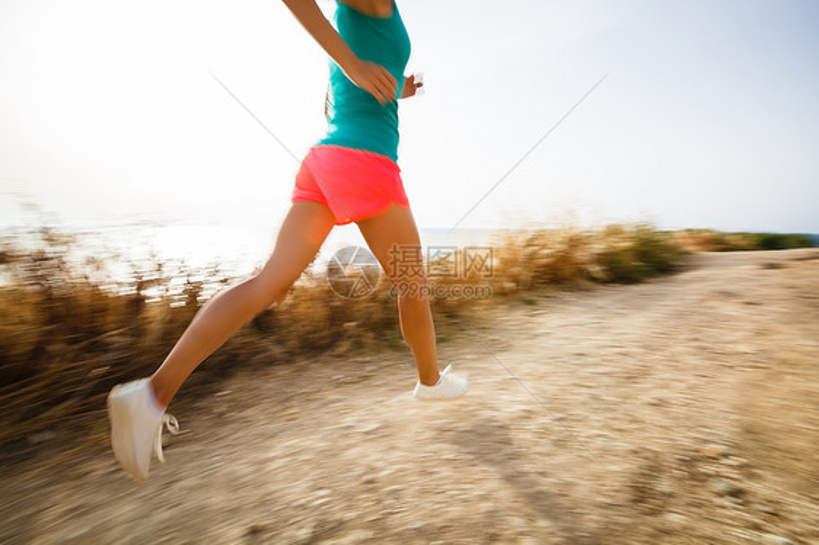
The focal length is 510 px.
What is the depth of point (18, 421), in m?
1.858
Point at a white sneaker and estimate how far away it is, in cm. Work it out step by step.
Pixel: (137, 426)
Opposite edges: (134, 381), (140, 481)
Size in pixels = sqrt((140 - 134)^2 + (481 - 381)^2) = 100 px
Actual size: about 25.5 cm
Depth = focal length * actual size / size in pixels = 510 * 25.5 / 100 = 130.1 cm
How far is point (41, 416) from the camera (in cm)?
187.6
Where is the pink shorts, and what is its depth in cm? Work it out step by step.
Pixel: (350, 182)
Opposite edges: (298, 174), (405, 193)
Size in pixels = sqrt((405 - 298)^2 + (193 - 174)^2) = 109 px
Actual size: about 29.2 cm
Depth = focal length * actual size / size in pixels = 510 * 29.2 / 109 = 136.6 cm
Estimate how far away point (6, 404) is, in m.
1.873
